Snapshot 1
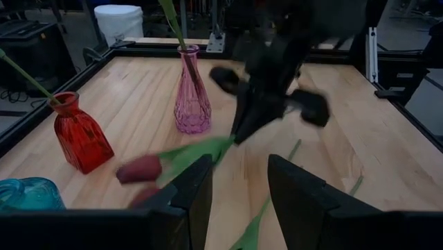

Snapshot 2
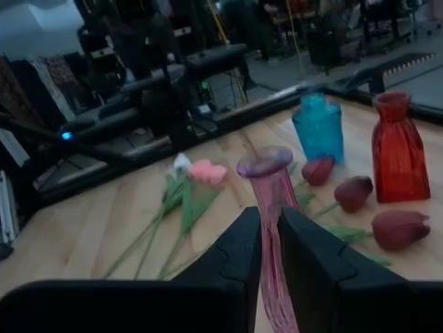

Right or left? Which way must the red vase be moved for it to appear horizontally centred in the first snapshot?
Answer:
Right.
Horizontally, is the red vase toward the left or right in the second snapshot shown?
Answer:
Right.
